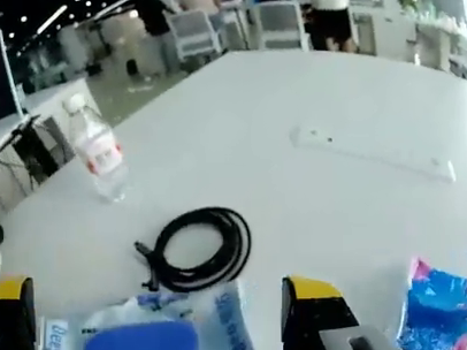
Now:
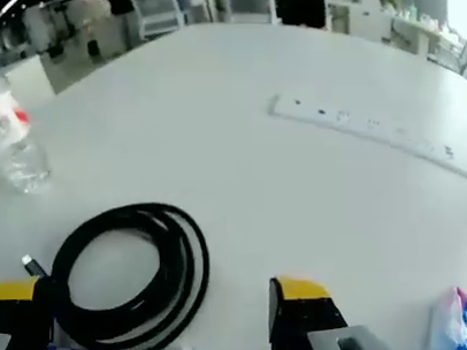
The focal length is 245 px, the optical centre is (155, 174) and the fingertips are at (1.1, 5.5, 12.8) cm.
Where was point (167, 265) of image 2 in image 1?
[228, 240]
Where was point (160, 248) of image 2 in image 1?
[223, 231]
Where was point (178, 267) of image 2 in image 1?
[234, 241]
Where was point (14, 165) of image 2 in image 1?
[111, 182]
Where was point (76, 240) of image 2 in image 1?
[169, 230]
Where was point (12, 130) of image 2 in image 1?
[113, 159]
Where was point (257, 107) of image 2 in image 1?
[285, 138]
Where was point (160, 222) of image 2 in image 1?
[223, 218]
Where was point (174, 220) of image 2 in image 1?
[230, 217]
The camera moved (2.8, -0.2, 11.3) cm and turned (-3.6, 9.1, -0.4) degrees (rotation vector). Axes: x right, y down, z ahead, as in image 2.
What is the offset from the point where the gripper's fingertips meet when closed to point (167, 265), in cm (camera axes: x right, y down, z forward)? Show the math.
Same point in image 1: (228, 240)
Lens distortion: small
With the camera's turn undone = (228, 240) rotated by (3.6, -9.1, 0.4) degrees = (186, 222)
Shift in y = 222 - 265 = -43 px
Pixels from centre = 222 - 174 = 48 px
Depth = (focal length * move down - pixels from centre * move ahead) / shift = (245 * (-0.2) - 48 * 11.3) / (-43) = (-49 - 542.4) / (-43) = -591.4 / (-43) = 13.8 cm
Right of the camera ≈ 0.7 cm
Down from the camera ≈ 5.3 cm
Offset = (right, down, depth) - fingertips = (0.7, 5.3, 13.8) - (1.1, 5.5, 12.8) = (-0.4, -0.2, 1.0) cm
Between the fingers? maybe
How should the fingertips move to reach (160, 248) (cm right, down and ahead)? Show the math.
Same point in image 1: (223, 231)
Lens distortion: small
With the camera's turn undone = (223, 231) rotated by (3.6, -9.1, 0.4) degrees = (182, 214)
Shift in y = 214 - 248 = -34 px
Pixels from centre = 214 - 174 = 40 px
Depth = (focal length * move down - pixels from centre * move ahead) / shift = (245 * (-0.2) - 40 * 11.3) / (-34) = (-49 - 452) / (-34) = -501 / (-34) = 14.7 cm
Right of the camera = (x - centre x) * depth / focal length = (160 - 155) * 14.7 / 245 = 0.3 cm
Down from the camera = (y - centre y) * depth / focal length = (248 - 174) * 14.7 / 245 = 4.4 cm
Offset = (right, down, depth) - fingertips = (0.3, 4.4, 14.7) - (1.1, 5.5, 12.8) = (-0.8, -1.1, 1.9) cm
Between the fingers? no
